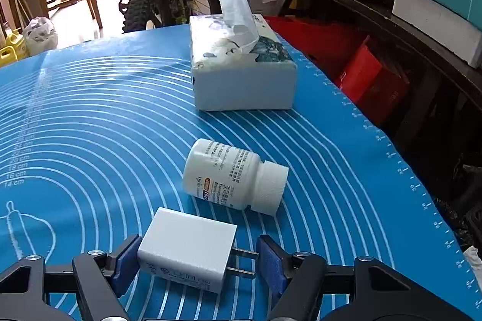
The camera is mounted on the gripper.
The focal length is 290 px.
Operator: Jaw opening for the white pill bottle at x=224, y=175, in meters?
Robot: 0.034 meters
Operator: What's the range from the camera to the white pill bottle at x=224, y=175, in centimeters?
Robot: 16.1 centimeters
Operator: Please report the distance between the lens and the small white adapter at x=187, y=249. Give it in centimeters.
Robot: 12.0 centimeters
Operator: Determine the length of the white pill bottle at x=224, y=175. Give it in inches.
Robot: 2.3 inches
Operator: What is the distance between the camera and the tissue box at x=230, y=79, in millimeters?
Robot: 225 millimeters
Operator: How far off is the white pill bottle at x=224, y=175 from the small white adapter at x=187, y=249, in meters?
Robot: 0.055 meters
